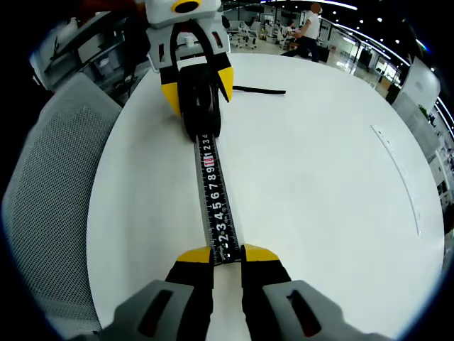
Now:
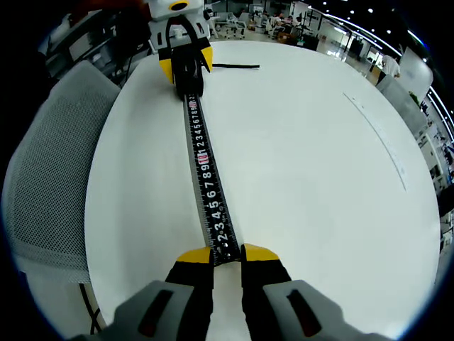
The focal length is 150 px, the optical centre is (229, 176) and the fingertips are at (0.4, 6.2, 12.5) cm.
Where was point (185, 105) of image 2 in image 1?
[197, 146]
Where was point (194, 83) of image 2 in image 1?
[208, 121]
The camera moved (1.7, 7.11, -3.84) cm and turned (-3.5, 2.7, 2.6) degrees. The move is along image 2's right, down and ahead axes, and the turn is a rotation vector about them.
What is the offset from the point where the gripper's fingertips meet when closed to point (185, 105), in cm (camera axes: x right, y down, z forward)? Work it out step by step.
In image 1: (197, 146)
Lens distortion: too large to triangulate
Estimated depth ≈ 20.1 cm
Right of the camera ≈ -6.6 cm
Down from the camera ≈ -10.6 cm
Offset = (right, down, depth) - fingertips = (-6.6, -10.6, 20.1) - (0.4, 6.2, 12.5) = (-7.0, -16.8, 7.6) cm
Would closing now pinch that exact spot? no
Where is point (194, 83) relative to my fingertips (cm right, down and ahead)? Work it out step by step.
In image 1: (208, 121)
Lens distortion: too large to triangulate
Estimated depth ≈ 19.6 cm
Right of the camera ≈ -5.5 cm
Down from the camera ≈ -14.3 cm
Offset = (right, down, depth) - fingertips = (-5.5, -14.3, 19.6) - (0.4, 6.2, 12.5) = (-5.9, -20.5, 7.1) cm
Would closing now pinch that exact spot? no
